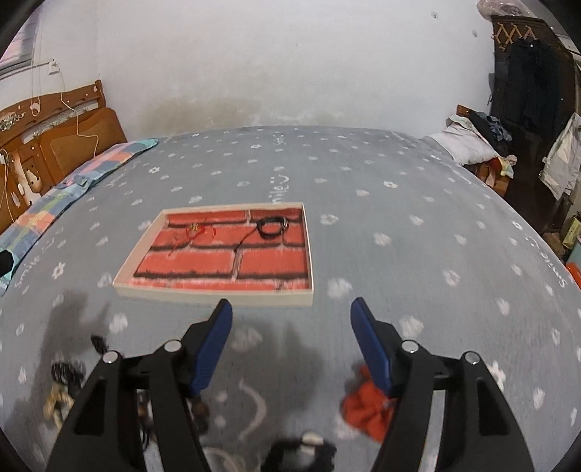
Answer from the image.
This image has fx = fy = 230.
**how far past the spot at (208, 414) is the spot at (484, 254), depth-wise
In cm, please. Just the number.**
20.0

**Can you tell if the spot at (236, 138) is closer to the camera than the spot at (452, 219)?**
no

**Please report the distance between the lens and the spot at (222, 87). In cm, please. Just the number.**
120.7

**Please report the distance between the lens and the spot at (261, 53). In cm, please. Just the number.**
108.2

**Camera-to-spot at (100, 224) range in cm? Just the number.**
49.7

